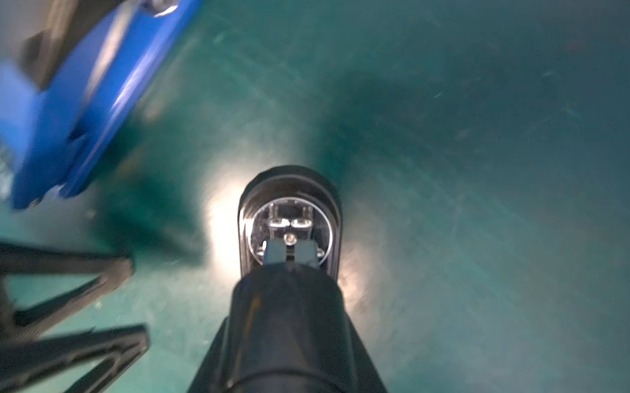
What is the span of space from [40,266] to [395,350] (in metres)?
0.189

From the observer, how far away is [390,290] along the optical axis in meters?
0.162

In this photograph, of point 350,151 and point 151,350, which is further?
point 151,350

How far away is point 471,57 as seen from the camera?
4.85 inches

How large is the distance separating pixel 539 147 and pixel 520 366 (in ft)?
0.330

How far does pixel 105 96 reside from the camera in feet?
0.447

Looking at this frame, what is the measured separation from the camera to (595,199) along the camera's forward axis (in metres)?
0.137

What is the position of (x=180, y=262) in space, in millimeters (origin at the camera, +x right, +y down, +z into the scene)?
(-81, 36, 175)

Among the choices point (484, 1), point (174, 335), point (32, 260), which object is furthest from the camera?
point (174, 335)

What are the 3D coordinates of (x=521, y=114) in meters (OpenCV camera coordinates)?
(0.081, -0.032, 0.129)

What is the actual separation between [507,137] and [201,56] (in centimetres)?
13.9

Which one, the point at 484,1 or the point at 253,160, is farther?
the point at 253,160

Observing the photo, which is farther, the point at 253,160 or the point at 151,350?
the point at 151,350

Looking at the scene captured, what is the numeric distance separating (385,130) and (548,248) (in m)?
0.083

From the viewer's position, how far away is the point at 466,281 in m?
0.156

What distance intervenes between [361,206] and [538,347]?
0.101m

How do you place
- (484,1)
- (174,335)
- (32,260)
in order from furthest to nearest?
(174,335)
(32,260)
(484,1)

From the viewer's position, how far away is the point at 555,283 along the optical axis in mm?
151

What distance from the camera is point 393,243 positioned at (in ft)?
0.504

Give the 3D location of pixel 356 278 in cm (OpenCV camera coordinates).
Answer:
(2.0, 3.8, 16.2)

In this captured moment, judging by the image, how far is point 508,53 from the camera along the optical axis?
0.122m

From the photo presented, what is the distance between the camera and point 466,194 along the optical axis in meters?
0.142

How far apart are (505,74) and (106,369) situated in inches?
8.11
